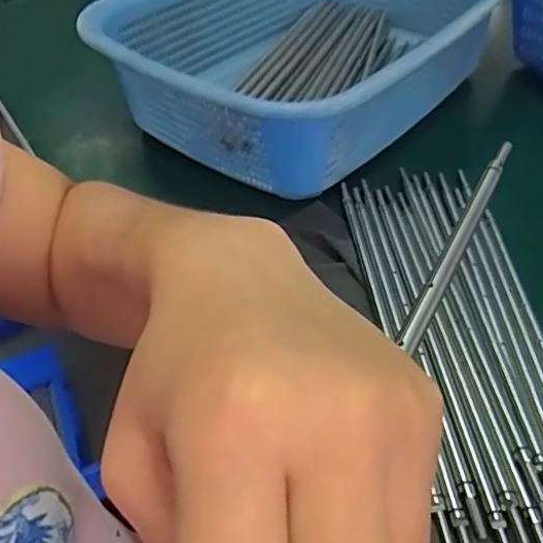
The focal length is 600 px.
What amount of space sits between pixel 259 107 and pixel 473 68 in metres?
0.294

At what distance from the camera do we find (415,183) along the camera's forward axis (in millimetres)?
450

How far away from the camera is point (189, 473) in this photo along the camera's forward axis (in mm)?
103

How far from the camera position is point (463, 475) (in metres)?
0.273

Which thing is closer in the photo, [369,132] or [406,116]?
[369,132]

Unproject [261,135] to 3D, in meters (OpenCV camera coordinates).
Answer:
(-0.005, -0.087, 0.405)

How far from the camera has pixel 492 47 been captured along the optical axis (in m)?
0.569

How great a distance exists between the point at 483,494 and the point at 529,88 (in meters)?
0.435

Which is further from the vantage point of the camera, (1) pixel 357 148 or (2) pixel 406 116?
(2) pixel 406 116

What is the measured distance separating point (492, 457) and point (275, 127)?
238 mm

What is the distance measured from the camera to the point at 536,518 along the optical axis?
0.254 m

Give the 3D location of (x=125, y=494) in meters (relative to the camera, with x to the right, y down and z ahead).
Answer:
(-0.033, 0.051, 0.137)

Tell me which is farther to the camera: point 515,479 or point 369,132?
point 369,132

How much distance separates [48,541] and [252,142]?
0.288m

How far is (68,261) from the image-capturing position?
10.45 inches

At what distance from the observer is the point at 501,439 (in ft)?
0.926

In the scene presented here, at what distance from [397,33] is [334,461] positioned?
589 mm

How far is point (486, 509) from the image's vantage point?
262mm

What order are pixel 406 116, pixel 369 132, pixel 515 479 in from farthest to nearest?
pixel 406 116 → pixel 369 132 → pixel 515 479

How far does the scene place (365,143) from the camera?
459 millimetres

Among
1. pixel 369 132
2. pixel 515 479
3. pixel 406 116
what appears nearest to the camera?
pixel 515 479

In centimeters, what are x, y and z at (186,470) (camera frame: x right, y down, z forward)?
(-1.5, 3.5, 10.4)

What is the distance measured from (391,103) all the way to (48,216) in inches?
10.48
